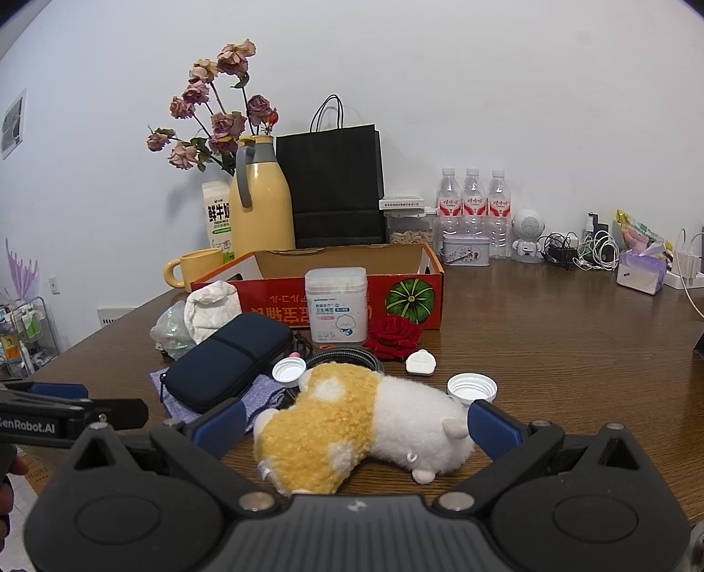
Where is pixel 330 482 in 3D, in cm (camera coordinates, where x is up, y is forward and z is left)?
(-10.2, 15.7, 1.2)

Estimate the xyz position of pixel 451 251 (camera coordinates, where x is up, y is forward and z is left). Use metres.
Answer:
(0.079, 0.729, -0.219)

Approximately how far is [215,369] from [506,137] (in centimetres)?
83.5

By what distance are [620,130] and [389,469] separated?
1.032 m

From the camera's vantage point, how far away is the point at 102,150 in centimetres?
97.4

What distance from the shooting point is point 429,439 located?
0.578 feet

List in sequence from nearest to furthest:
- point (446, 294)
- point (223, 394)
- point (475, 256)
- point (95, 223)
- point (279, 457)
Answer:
point (279, 457) → point (223, 394) → point (446, 294) → point (475, 256) → point (95, 223)

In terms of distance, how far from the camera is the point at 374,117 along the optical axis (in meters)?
0.806

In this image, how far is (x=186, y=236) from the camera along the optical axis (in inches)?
39.46

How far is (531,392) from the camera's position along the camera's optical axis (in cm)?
25.8

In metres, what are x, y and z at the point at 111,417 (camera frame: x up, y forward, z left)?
(-0.069, 0.145, 0.136)

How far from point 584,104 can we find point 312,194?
784mm

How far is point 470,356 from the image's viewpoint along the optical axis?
33.3 cm

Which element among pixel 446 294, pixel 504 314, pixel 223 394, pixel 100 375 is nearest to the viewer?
pixel 223 394

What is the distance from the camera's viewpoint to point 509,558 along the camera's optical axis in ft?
0.115

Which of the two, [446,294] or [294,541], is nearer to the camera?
[294,541]

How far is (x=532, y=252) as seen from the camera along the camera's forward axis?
76.7cm

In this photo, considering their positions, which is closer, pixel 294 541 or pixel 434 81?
pixel 294 541

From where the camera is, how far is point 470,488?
0.056 metres

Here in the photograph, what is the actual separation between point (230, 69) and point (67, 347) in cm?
166.5

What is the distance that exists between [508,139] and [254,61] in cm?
73.5

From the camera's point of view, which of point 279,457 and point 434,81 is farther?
point 434,81

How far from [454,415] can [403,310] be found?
0.720 ft
